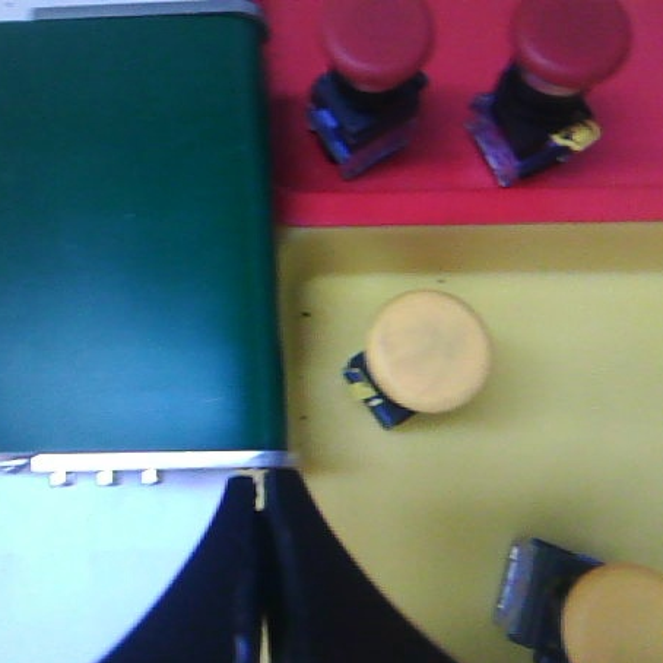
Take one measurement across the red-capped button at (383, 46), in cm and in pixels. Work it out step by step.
Real size: about 3.5 cm
Endpoints: (324, 46), (431, 46)
Size in pixels = 431 - 324 = 107 px
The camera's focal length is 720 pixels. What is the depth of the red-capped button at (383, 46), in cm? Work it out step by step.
Depth = focal length * real size / size in pixels = 720 * 3.5 / 107 = 23.6 cm
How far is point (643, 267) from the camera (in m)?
0.293
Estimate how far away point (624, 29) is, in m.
0.236
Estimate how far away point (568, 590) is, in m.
0.237
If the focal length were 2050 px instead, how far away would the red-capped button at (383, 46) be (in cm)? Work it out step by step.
Depth = focal length * real size / size in pixels = 2050 * 3.5 / 107 = 67.1 cm
